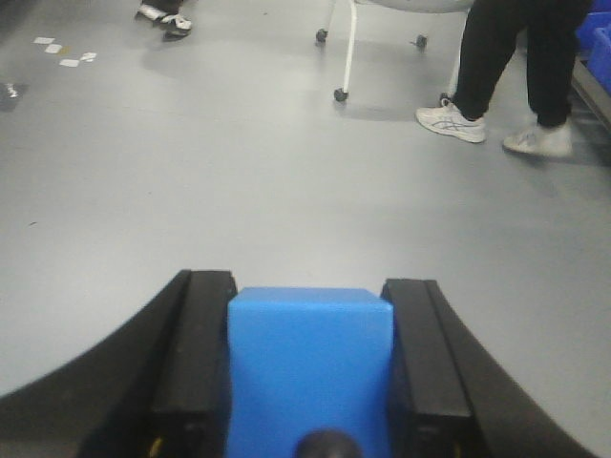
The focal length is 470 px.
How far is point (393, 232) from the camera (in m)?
1.440
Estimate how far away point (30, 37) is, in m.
1.905
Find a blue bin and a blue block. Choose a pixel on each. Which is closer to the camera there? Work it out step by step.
Blue bin: pixel (599, 64), depth ~ 151.1 cm
Blue block: pixel (310, 350), depth ~ 9.9 cm
Compare the depths: 9.9 < 151.1
Closer: blue block
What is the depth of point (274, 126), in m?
1.705
